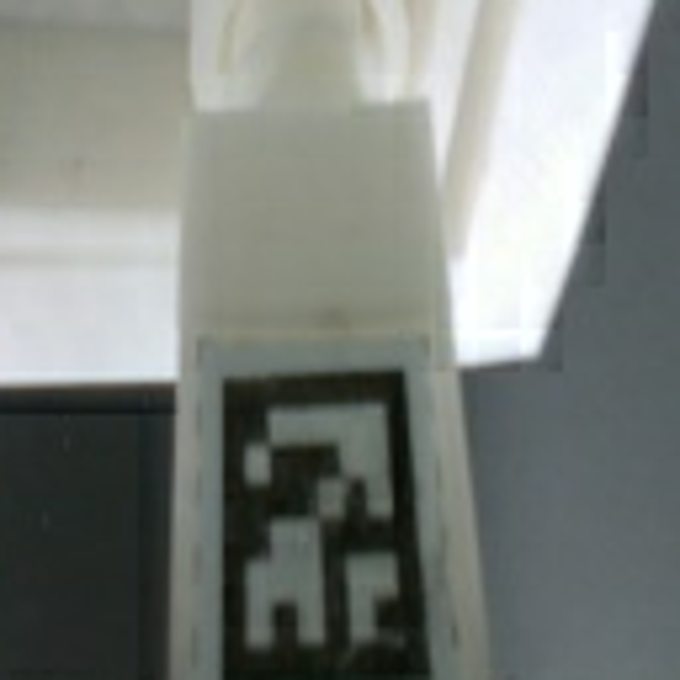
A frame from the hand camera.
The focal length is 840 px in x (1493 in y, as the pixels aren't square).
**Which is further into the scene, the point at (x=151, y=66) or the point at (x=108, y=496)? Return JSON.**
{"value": "point at (x=108, y=496)"}

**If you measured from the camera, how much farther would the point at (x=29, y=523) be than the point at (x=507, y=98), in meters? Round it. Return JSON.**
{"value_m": 0.10}

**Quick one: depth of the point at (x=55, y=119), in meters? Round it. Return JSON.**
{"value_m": 0.14}

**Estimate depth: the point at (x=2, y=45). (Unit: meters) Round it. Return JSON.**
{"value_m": 0.15}

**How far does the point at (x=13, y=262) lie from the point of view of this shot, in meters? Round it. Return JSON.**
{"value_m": 0.14}

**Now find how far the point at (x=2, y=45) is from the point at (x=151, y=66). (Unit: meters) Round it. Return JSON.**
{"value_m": 0.03}

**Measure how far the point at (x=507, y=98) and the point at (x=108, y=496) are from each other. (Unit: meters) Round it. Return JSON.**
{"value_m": 0.14}

